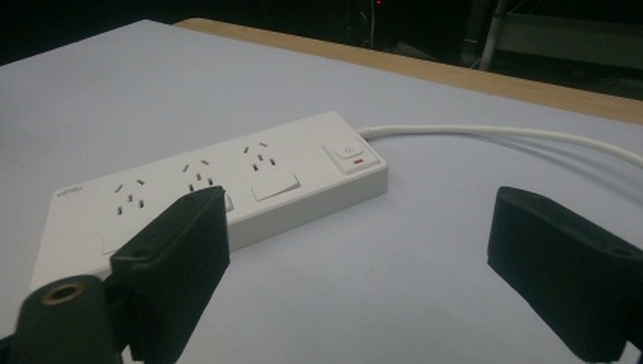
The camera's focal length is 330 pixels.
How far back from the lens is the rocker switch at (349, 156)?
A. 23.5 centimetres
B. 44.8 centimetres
A. 23.5 centimetres
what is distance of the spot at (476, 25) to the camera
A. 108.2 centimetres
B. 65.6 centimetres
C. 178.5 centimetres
C. 178.5 centimetres
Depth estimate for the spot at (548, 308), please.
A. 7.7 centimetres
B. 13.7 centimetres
A. 7.7 centimetres
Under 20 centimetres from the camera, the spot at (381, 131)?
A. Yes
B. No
B. No
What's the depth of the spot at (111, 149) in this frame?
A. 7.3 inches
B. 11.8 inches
B. 11.8 inches
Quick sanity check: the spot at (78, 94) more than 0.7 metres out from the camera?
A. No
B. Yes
A. No
